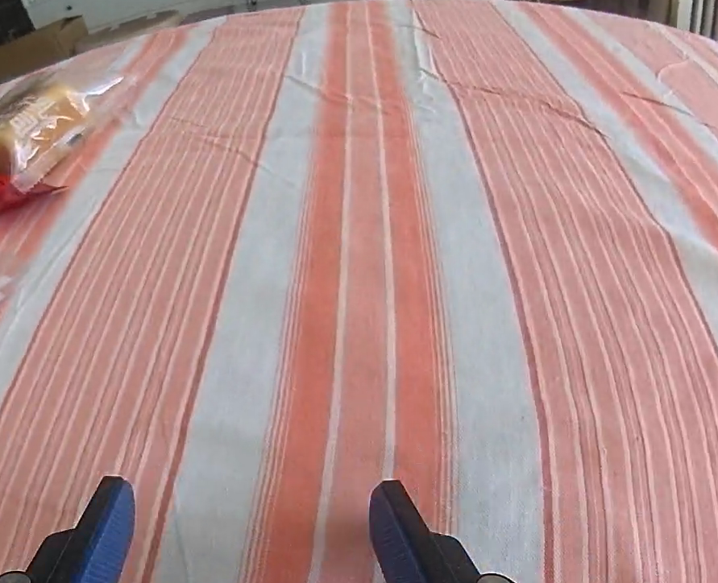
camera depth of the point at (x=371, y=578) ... 0.122 meters
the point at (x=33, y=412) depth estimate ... 0.161 meters
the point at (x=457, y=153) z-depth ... 0.258 meters
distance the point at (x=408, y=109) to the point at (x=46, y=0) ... 3.034 meters
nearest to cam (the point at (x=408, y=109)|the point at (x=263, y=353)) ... the point at (x=263, y=353)
